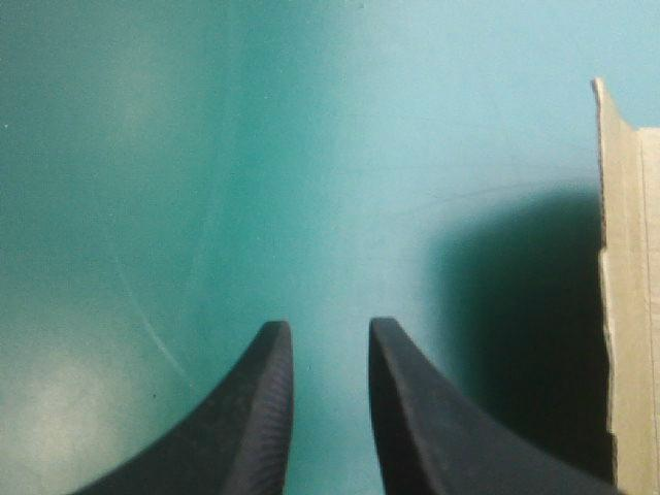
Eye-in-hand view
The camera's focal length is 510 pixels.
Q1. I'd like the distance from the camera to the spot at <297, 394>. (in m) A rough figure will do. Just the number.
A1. 0.23

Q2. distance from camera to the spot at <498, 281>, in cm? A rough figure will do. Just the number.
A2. 26

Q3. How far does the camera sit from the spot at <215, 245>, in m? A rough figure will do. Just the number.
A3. 0.25

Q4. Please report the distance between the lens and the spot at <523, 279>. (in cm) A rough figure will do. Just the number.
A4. 26

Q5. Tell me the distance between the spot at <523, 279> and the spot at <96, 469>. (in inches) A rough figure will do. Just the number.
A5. 8

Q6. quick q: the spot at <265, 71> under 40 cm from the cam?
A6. Yep

